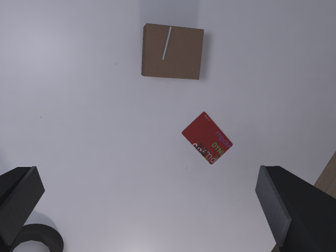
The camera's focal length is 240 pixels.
the depth at point (x=79, y=123)? Answer in centimetres. Estimated at 37.6cm.
how far away is the box @ (x=176, y=54) from the camera in this shot
Answer in centimetres. Depth: 33.8cm.
What is the distance between the camera and the card @ (x=206, y=138)? Answer in centimetres. 42.5cm, roughly.
For this image, determine the depth of point (x=92, y=168). Answer in centimetres. The camera is 39.8cm from point (x=92, y=168).
